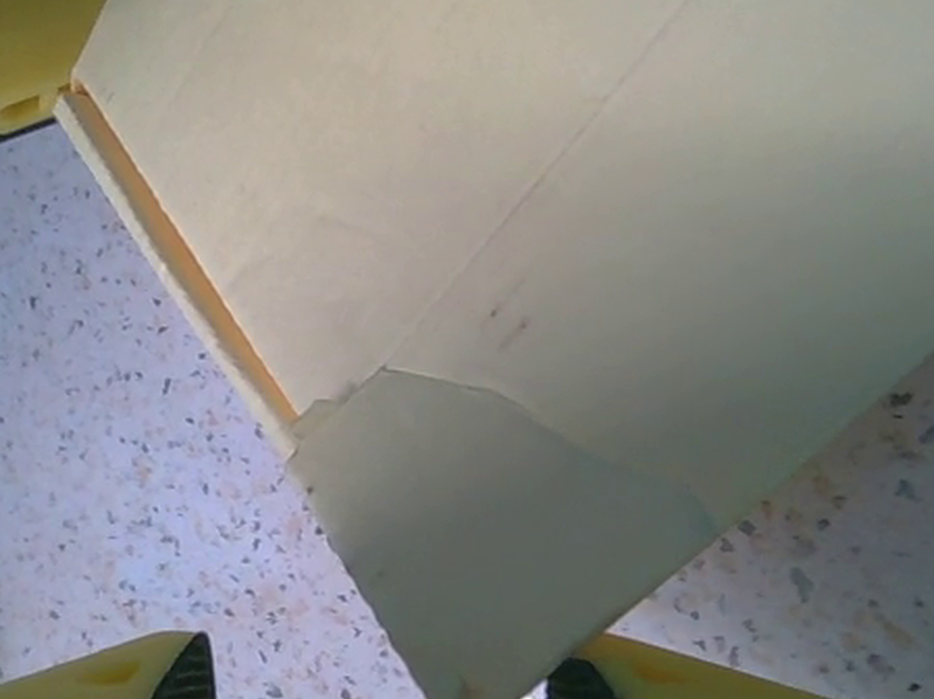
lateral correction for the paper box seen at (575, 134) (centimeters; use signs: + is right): 2.1
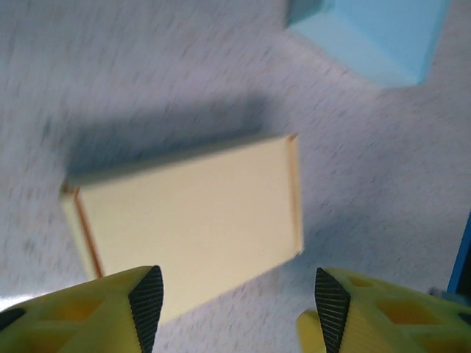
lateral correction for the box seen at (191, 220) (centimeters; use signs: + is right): -3.0
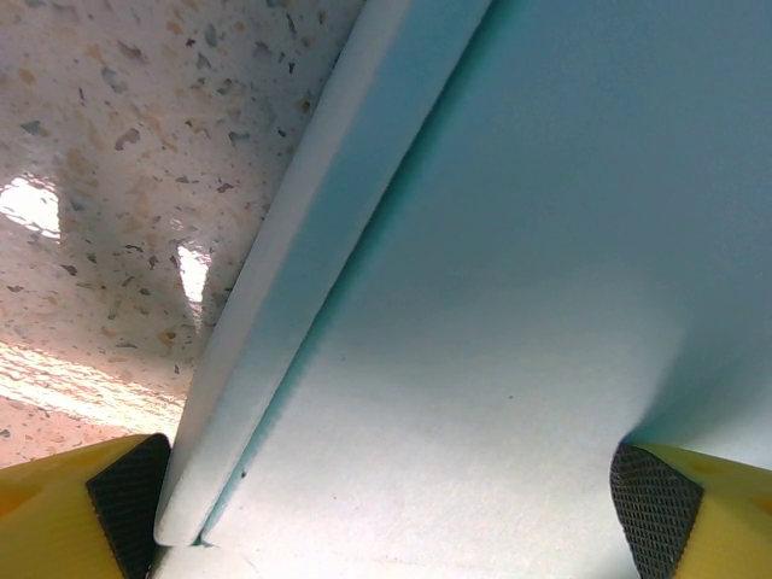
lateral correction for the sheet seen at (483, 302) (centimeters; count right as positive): 1.3
